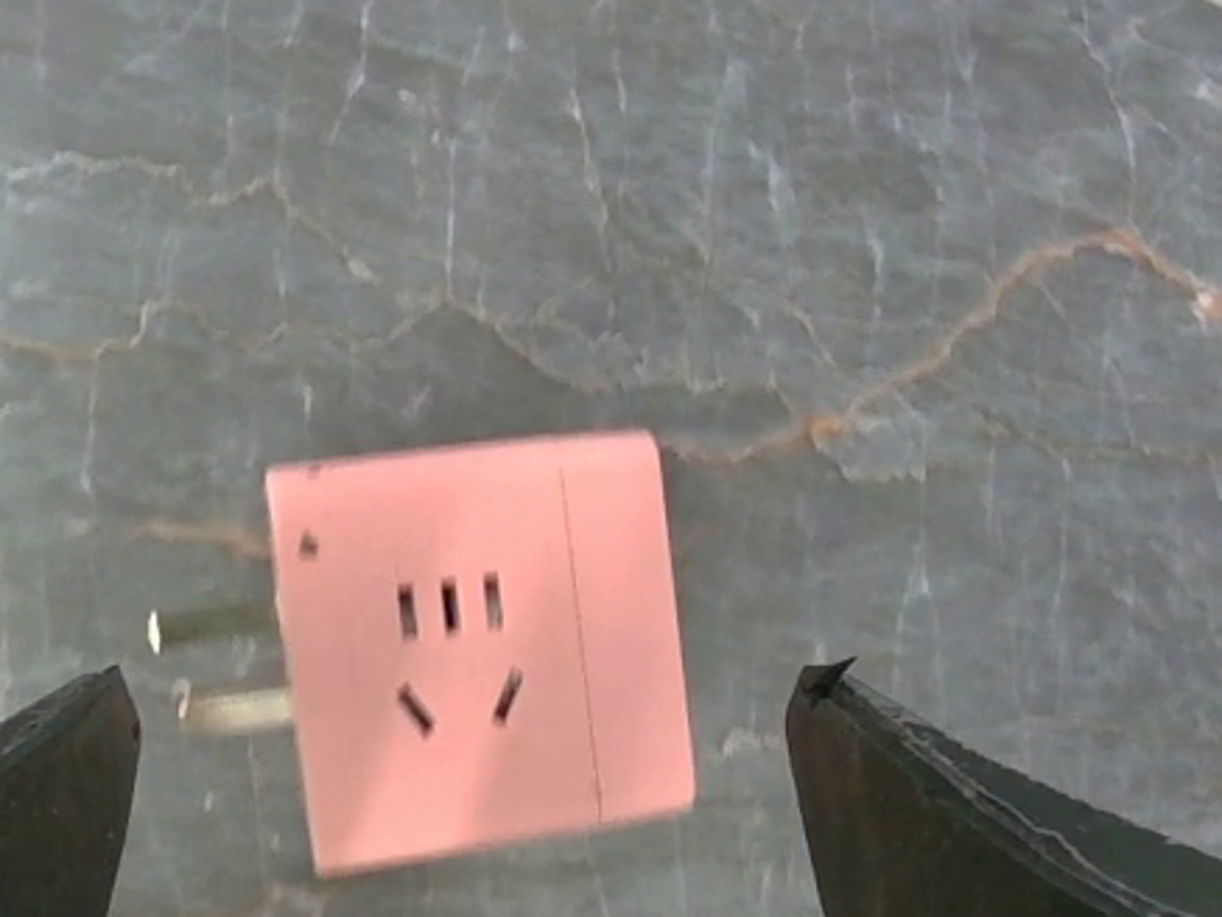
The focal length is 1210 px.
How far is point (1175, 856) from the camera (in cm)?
9.0
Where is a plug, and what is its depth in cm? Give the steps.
Location: (476, 708)
Edge pixels: (395, 455), (439, 855)
Size in pixels = sqrt((439 - 395)**2 + (855 - 455)**2) = 402 px
True size ~ 5.9 cm
Depth = focal length * true size / size in pixels = 1210 * 5.9 / 402 = 17.8 cm
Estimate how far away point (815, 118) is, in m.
0.249
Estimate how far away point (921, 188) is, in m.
0.253
